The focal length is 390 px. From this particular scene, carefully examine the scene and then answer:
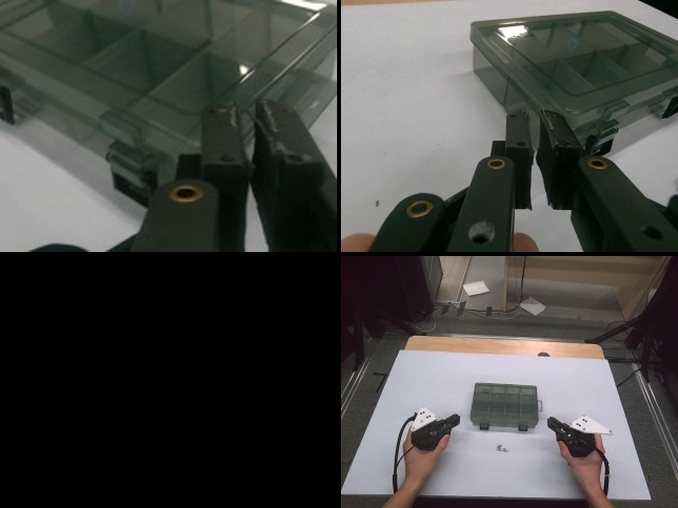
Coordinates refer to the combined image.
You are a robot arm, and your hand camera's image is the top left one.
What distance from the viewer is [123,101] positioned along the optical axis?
6.85 inches

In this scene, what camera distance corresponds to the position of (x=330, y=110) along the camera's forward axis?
219 millimetres

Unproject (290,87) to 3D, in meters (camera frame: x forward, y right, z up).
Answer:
(0.180, 0.058, 0.018)

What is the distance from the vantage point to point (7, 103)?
242 mm

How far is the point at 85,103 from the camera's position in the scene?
187 millimetres

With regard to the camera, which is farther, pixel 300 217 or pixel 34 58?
pixel 34 58

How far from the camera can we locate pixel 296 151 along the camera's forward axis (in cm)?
8.0

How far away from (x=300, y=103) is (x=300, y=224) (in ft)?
0.348

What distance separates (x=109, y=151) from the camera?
183mm

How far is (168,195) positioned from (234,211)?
1.6cm

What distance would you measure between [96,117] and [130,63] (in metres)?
0.061

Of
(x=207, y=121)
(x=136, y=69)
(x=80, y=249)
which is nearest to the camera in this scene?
(x=80, y=249)

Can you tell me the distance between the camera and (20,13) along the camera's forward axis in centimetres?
28.1

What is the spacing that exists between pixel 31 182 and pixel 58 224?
1.39 inches

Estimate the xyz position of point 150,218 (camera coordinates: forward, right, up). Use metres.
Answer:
(0.068, -0.003, -0.016)

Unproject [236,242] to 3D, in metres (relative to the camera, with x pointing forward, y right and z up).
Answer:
(0.081, 0.015, -0.025)

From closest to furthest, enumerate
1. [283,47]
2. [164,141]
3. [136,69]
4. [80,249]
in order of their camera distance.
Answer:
[80,249] → [164,141] → [283,47] → [136,69]

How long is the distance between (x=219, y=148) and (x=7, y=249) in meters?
0.143

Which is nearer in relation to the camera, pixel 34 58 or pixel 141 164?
pixel 141 164

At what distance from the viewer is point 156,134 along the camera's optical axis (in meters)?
0.161

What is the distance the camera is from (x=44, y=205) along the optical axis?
203mm

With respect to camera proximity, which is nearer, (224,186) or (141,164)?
(224,186)

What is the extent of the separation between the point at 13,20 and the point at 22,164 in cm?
10.7
